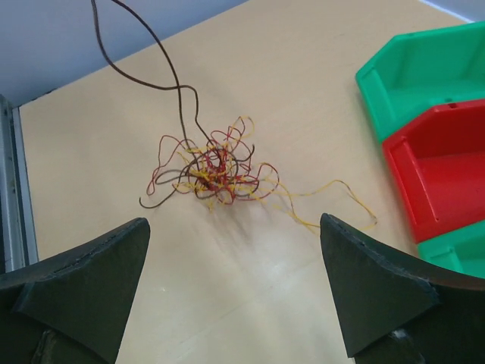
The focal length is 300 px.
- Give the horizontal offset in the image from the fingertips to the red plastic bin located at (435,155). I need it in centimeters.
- 22.8 cm to the right to line up with the red plastic bin located at (435,155).
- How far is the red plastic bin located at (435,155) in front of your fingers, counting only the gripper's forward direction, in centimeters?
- The red plastic bin located at (435,155): 16.4 cm.
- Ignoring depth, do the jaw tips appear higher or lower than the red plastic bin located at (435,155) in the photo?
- The jaw tips are lower in the photo.
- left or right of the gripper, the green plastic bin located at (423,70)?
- Right, I think.
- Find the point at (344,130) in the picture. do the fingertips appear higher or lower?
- In the picture, the fingertips appear lower than the point at (344,130).
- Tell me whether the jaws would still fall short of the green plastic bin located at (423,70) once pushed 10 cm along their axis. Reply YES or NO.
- YES
